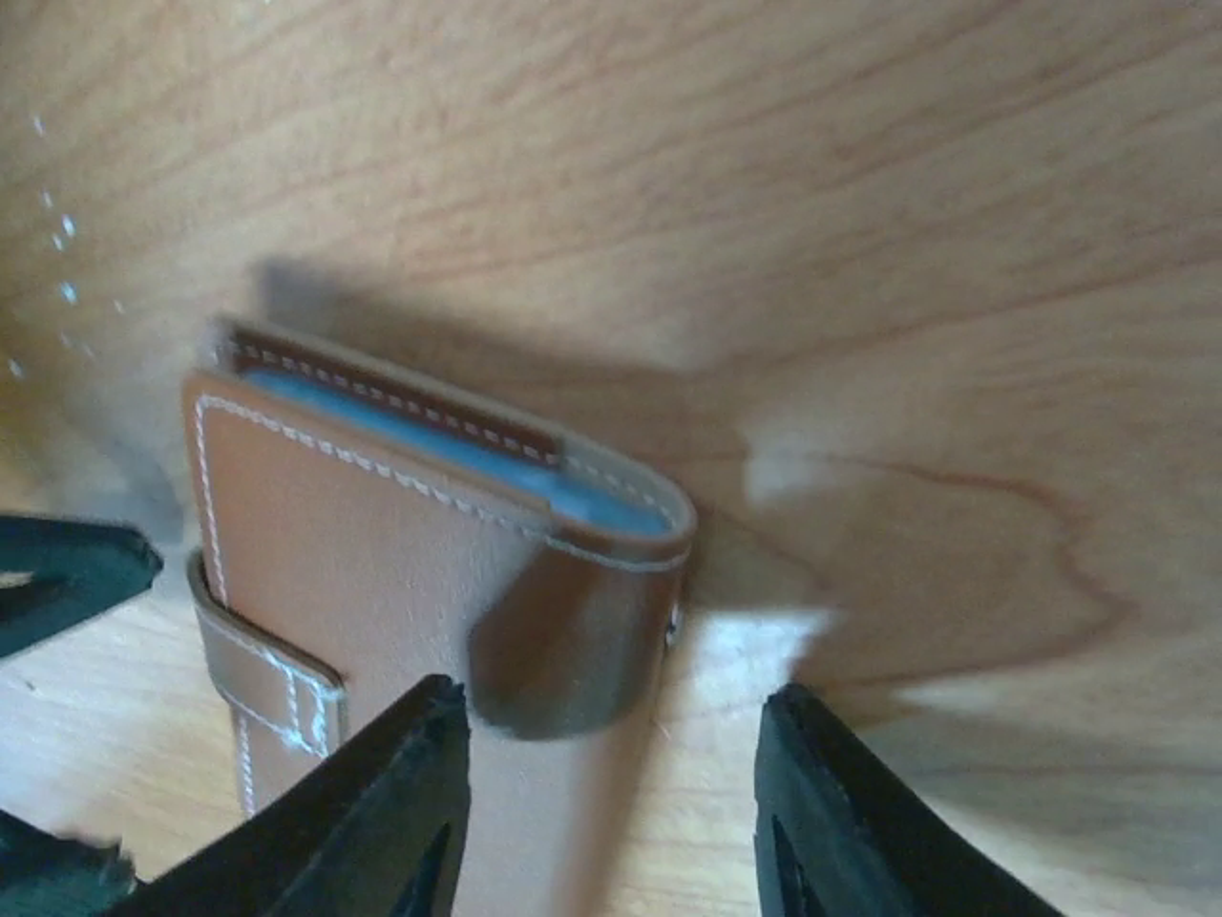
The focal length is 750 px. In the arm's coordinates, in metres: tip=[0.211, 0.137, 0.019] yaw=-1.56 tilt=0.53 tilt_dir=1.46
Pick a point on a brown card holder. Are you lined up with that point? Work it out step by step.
Brown card holder: at (371, 562)
Spot straight below the gripper: (621, 709)
Gap right in the image: about -0.032 m
Gap up in the image: about 0.017 m
Image right, in the arm's axes = (cos(yaw), sin(yaw)) = (cos(-1.56), sin(-1.56)) = (0.011, -1.000)
Image up, in the arm's axes = (-sin(yaw), cos(yaw)) = (1.000, 0.011)
Move = gap right * image right + gap up * image up = -0.032 * (0.011, -1.000) + 0.017 * (1.000, 0.011) = (0.017, 0.032) m
New position = tip + move = (0.211, 0.137) + (0.017, 0.032) = (0.228, 0.169) m
Length of the move = sqrt(0.017^2 + 0.032^2) = 0.036 m
Lined up (within 0.02 m)? 0.036 >= 0.02, so no
